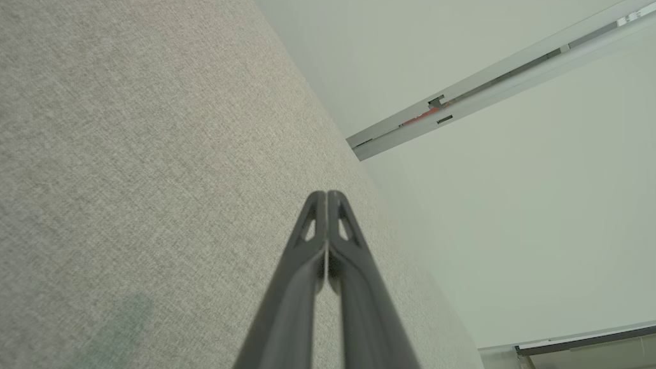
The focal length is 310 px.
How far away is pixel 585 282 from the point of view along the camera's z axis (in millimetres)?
928

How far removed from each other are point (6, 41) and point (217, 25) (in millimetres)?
171

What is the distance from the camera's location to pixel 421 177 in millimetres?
801

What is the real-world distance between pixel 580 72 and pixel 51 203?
0.84 m

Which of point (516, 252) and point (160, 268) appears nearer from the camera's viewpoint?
point (160, 268)

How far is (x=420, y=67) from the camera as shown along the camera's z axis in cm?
65.4

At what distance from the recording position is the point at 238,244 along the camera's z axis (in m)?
0.20

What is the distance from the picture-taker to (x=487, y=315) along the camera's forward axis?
1.07 metres

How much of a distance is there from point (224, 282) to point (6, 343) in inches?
3.85

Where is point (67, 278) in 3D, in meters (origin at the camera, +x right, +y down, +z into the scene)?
(-0.109, 0.040, 0.122)

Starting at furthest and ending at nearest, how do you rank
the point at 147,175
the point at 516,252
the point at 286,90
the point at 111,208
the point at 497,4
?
the point at 516,252 → the point at 497,4 → the point at 286,90 → the point at 147,175 → the point at 111,208

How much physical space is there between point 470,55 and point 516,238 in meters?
0.53

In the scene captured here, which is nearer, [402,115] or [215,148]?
[215,148]

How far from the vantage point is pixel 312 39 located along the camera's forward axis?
25.58 inches

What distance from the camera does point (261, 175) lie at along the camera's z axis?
0.24 m

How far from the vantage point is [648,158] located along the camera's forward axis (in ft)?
2.29

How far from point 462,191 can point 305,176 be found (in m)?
0.63

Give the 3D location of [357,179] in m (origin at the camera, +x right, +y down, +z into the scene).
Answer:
(0.040, -0.008, 0.412)

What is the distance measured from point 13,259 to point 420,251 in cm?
94.3

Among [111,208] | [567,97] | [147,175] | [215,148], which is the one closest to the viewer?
[111,208]

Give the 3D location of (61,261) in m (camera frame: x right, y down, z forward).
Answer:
(-0.112, 0.032, 0.122)

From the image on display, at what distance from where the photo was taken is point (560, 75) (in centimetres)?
63.3

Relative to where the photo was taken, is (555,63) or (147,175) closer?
(147,175)
